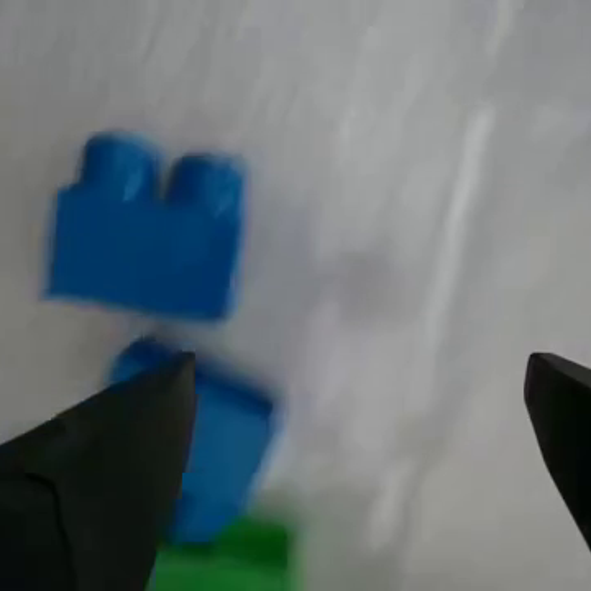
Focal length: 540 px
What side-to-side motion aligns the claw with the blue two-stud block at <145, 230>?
Left: 67 mm.
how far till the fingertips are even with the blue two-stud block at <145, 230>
81 mm.
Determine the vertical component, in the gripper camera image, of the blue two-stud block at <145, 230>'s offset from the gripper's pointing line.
Up: 14 mm.
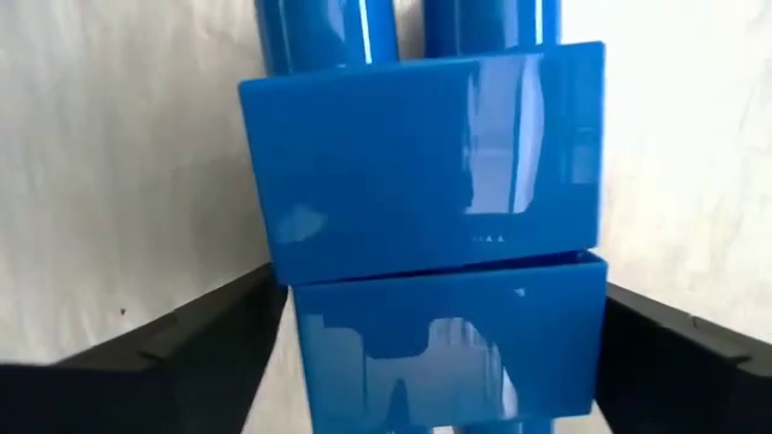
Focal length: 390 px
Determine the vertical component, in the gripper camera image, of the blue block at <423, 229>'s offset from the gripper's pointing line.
Up: 27 mm.
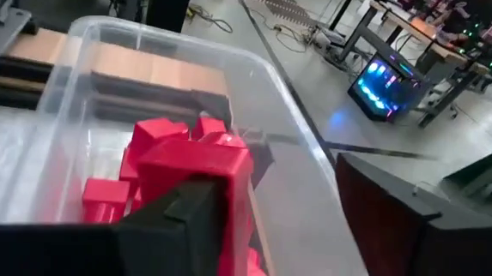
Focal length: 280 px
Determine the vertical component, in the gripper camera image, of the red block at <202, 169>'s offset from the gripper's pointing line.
Up: 13 mm.
